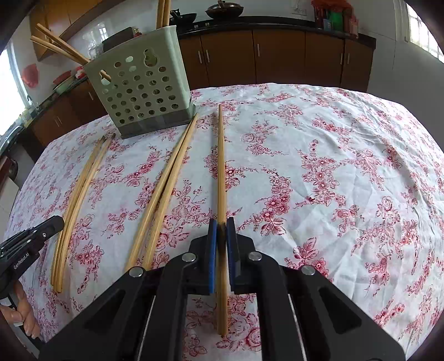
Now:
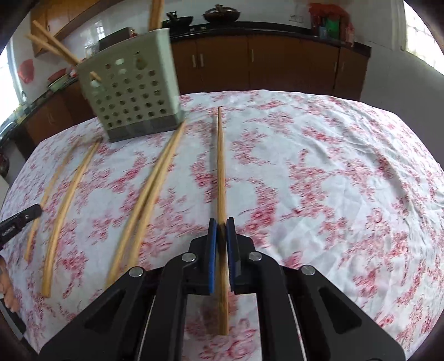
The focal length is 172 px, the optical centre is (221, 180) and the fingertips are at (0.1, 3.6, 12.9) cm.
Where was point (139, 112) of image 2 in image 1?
[150, 108]
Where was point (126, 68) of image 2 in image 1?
[136, 65]
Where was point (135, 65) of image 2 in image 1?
[145, 62]
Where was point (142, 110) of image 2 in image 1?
[153, 106]
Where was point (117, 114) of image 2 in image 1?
[129, 111]
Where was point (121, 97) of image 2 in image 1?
[132, 94]
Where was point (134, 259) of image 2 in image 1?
[151, 250]
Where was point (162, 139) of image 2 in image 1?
[174, 133]
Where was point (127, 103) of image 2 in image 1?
[138, 100]
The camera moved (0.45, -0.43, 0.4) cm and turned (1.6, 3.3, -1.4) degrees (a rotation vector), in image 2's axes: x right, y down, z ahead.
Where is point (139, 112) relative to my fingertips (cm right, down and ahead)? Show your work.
Match in image 1: (150, 108)
Lens distortion: too large to triangulate
Depth ≈ 20.2 cm
Right of the camera ≈ -11.3 cm
Down from the camera ≈ -9.3 cm
Offset = (right, down, depth) - fingertips = (-11.3, -9.3, 20.2) - (0.1, 3.6, 12.9) = (-11.4, -12.9, 7.3) cm
Between the fingers? no
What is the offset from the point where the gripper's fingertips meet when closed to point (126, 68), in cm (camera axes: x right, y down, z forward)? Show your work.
Match in image 1: (136, 65)
Lens distortion: too large to triangulate
Depth ≈ 14.8 cm
Right of the camera ≈ -11.3 cm
Down from the camera ≈ -13.3 cm
Offset = (right, down, depth) - fingertips = (-11.3, -13.3, 14.8) - (0.1, 3.6, 12.9) = (-11.4, -16.9, 1.9) cm
Between the fingers? no
